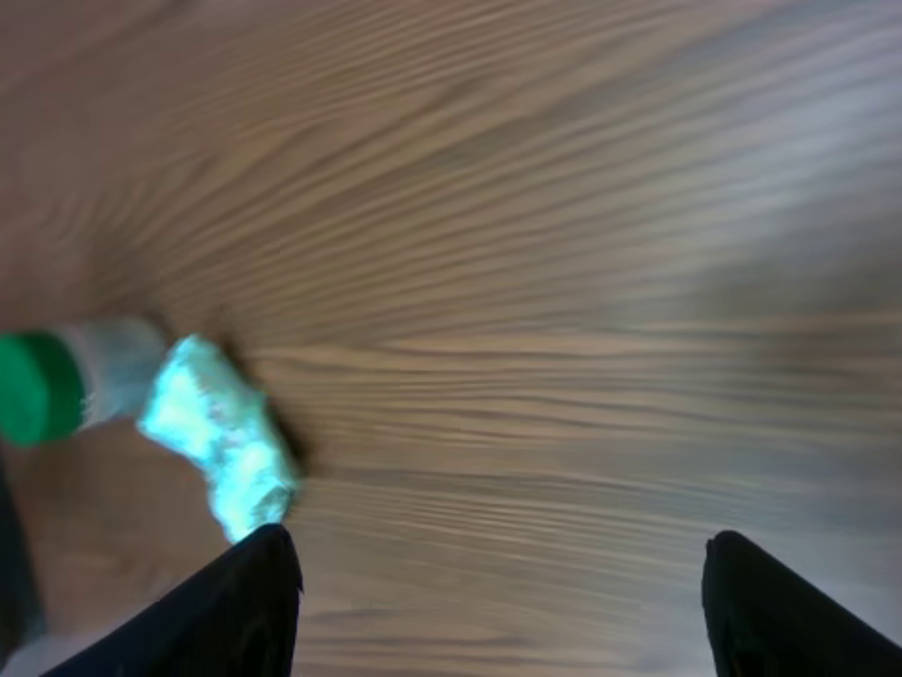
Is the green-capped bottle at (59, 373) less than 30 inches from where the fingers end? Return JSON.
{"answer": true}
